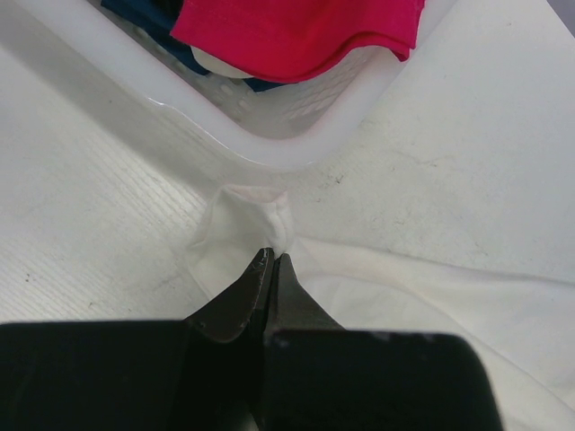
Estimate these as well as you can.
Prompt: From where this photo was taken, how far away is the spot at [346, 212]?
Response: 26.5 cm

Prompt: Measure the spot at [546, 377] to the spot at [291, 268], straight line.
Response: 31.9 cm

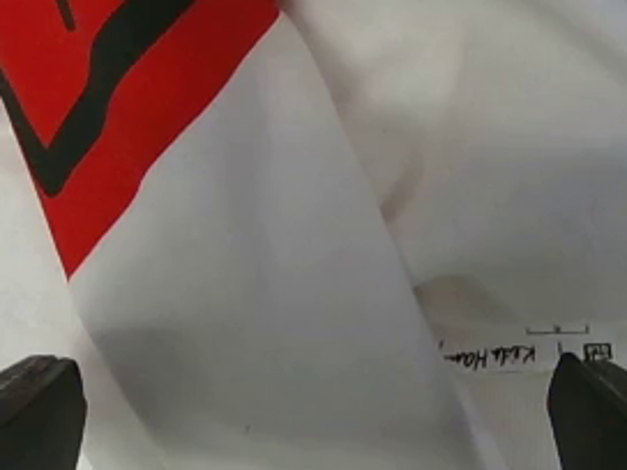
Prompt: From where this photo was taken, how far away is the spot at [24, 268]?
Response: 16.6 cm

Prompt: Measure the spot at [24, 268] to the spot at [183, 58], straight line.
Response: 5.9 cm

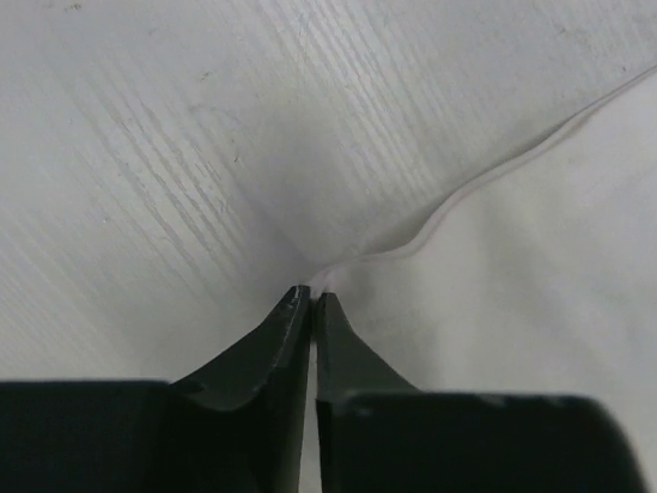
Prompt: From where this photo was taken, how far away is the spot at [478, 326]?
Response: 15.8 cm

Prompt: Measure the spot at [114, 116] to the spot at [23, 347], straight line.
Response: 8.1 cm

